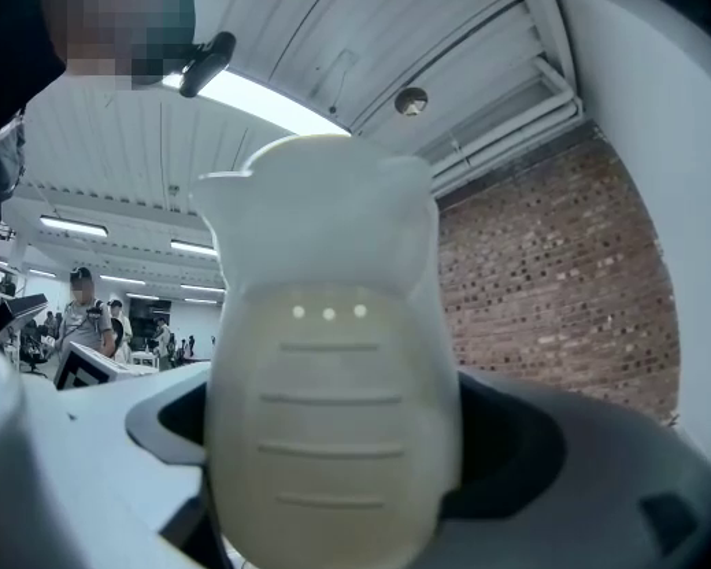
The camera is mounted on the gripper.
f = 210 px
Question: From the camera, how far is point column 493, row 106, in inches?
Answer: Somewhere near 46.0 inches.

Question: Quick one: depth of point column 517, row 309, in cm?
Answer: I'd estimate 137.8 centimeters.

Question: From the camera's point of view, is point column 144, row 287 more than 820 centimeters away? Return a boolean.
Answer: false

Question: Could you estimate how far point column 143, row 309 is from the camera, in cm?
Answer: That's 372.3 centimeters.

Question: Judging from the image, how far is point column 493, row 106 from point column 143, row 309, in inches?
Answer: Around 288.6 inches.

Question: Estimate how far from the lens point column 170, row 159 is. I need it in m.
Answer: I'd estimate 1.256 meters.

